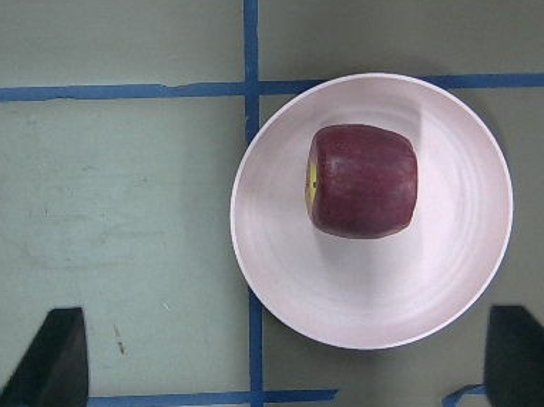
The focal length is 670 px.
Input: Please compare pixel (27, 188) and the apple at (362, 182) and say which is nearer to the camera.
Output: apple at (362, 182)
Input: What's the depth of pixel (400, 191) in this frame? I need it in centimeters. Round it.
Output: 41
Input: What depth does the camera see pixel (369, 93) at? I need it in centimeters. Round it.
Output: 46
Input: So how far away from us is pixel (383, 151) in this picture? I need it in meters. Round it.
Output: 0.41
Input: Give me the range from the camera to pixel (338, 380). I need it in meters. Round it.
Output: 0.52
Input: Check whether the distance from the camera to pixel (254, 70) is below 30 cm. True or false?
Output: false
